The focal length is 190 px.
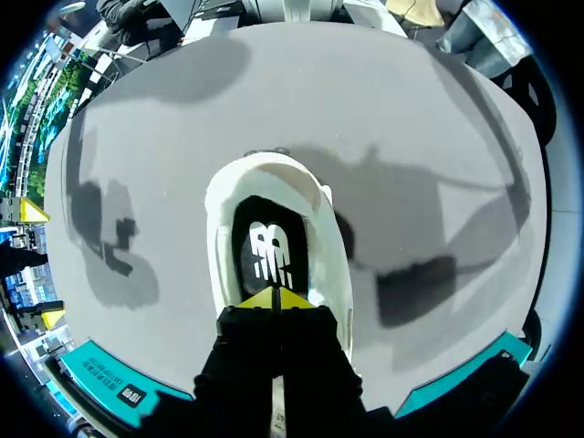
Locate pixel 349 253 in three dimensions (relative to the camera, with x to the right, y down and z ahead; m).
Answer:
(0.063, 0.035, 0.183)

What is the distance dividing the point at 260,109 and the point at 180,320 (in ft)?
0.900

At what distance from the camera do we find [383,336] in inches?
7.20

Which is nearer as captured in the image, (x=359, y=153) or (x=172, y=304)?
(x=359, y=153)

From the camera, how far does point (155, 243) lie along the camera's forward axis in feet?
0.645

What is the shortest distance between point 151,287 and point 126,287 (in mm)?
66

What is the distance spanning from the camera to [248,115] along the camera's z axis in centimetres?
18.3

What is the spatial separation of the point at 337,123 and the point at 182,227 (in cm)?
19.9

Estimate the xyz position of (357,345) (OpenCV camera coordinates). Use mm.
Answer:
(87, 154, 186)

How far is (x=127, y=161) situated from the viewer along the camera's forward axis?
0.644 feet

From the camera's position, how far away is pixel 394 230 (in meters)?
0.178

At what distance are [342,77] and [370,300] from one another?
255mm

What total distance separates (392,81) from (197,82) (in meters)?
0.248

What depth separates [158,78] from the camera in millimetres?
188

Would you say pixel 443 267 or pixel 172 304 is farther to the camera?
pixel 172 304

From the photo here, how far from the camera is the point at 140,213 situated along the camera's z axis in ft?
0.646

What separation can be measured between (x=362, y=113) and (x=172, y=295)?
307mm

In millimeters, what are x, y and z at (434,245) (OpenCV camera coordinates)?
(174, 32, 174)

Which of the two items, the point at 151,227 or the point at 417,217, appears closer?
the point at 417,217

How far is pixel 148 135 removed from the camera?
0.631ft

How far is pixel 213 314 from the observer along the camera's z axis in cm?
19.5
